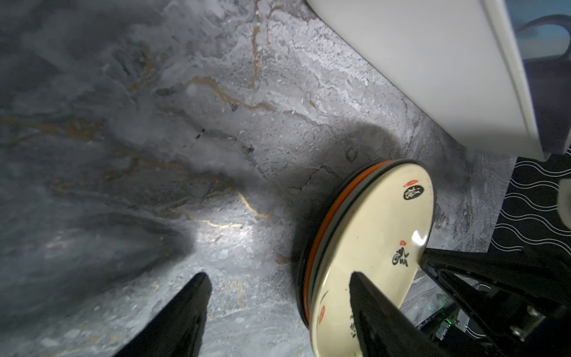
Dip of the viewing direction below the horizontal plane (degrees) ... 53 deg
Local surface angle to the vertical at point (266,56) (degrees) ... 90 deg
